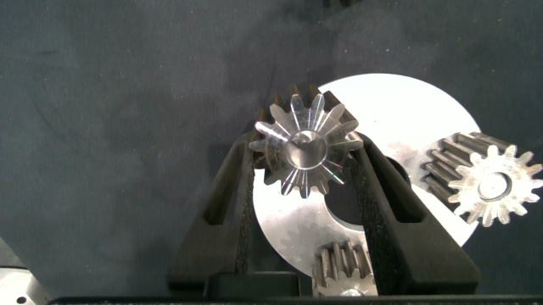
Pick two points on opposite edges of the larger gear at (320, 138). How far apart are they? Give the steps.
Physical span ≈ 3.7 cm
Opposite edges: (267, 165), (355, 121)
Span in the image = √((355 − 267)² + (165 − 121)²) = 98 px
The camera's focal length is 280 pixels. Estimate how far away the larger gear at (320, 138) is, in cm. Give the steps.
Distance from the camera = focal length × physical span / span in the image = 280 × 3.7 / 98 = 10.6 cm
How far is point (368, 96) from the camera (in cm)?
14.5
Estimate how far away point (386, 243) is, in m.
0.077
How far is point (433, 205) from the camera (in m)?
0.160
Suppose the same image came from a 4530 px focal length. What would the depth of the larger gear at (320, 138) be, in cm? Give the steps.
Distance from the camera = focal length × physical span / span in the image = 4530 × 3.7 / 98 = 171.0 cm
